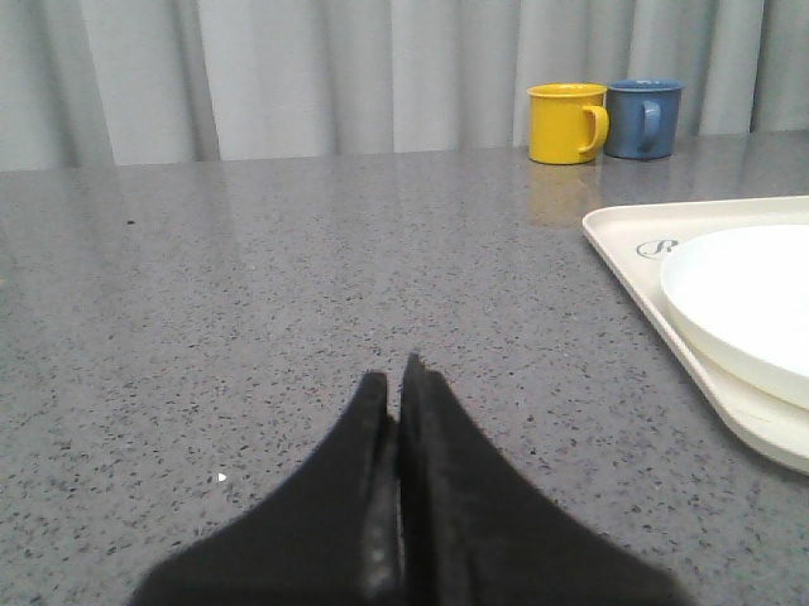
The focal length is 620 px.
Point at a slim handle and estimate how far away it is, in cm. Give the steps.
Pixel: (650, 107)
Edge pixels: (648, 150), (652, 101)
Size in pixels = √((652 − 648)² + (150 − 101)²) = 49 px
Real size ≈ 4.6 cm
Depth = focal length × real size / size in pixels = 620 × 4.6 / 49 = 58.2 cm
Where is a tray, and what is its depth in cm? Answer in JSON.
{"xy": [633, 236], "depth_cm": 41.6}
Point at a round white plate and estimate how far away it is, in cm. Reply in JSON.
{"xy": [735, 284], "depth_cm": 33.8}
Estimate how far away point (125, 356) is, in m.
0.31
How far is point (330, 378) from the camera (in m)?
0.28
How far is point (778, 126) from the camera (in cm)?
69.2
